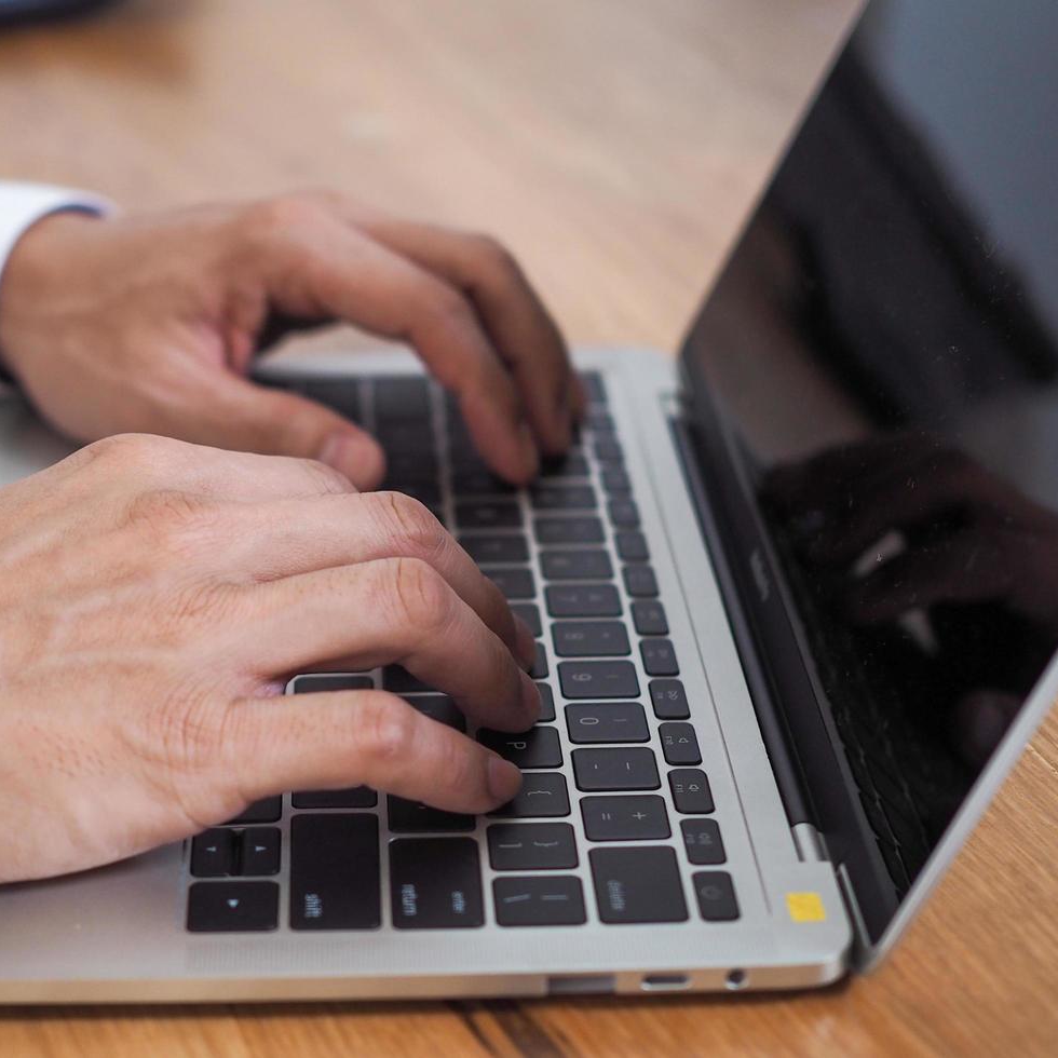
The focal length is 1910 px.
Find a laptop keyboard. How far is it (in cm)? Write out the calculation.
Position in the image: (571, 760)
Opposite edges: (435, 928), (598, 376)
Apparent size = sqrt((598 - 435)^2 + (928 - 376)^2) = 576 px
Actual size: about 11.7 cm
Distance from the camera = focal length * actual size / apparent size = 1910 * 11.7 / 576 = 38.8 cm
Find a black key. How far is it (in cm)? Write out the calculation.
Position in the image: (335, 872)
Opposite edges: (335, 813), (336, 928)
Apparent size = sqrt((336 - 335)^2 + (928 - 813)^2) = 115 px
Actual size: about 2.3 cm
Distance from the camera = focal length * actual size / apparent size = 1910 * 2.3 / 115 = 38.2 cm
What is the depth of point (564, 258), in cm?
58.0
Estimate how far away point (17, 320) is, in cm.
51.5
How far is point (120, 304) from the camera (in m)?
0.500
